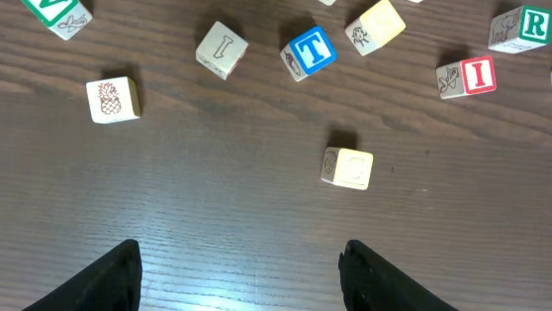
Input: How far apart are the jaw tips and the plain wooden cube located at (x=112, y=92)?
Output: Approximately 0.184 m
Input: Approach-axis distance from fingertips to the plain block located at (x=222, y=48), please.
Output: Approximately 0.182 m
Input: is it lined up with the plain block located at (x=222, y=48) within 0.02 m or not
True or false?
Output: False
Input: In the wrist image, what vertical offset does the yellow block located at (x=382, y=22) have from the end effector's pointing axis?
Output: 0.048 m up
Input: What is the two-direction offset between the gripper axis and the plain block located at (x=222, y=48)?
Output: 0.012 m left / 0.032 m up
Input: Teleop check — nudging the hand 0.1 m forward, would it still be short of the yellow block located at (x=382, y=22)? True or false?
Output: True
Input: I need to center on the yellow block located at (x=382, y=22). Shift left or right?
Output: Right
